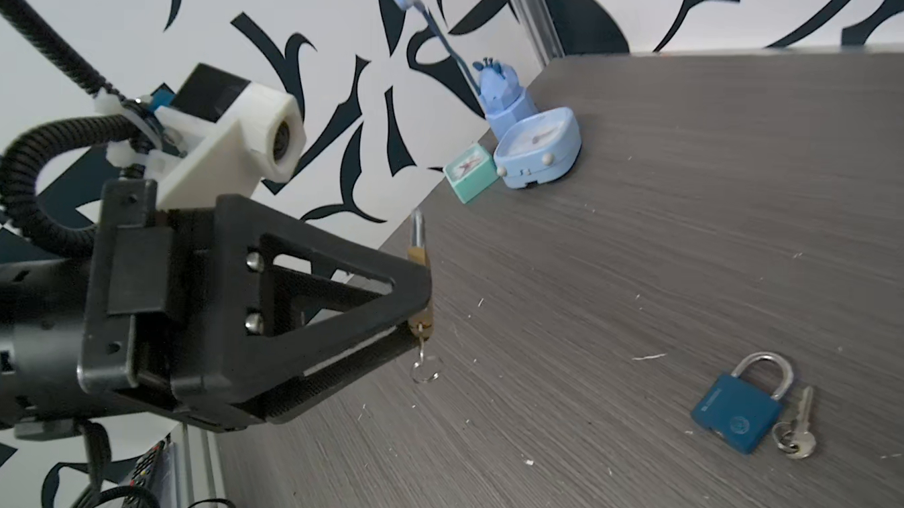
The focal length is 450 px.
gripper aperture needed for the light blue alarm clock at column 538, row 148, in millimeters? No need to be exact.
98mm.
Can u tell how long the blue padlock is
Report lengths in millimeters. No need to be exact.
66mm.
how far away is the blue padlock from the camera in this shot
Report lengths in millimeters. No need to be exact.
275mm.
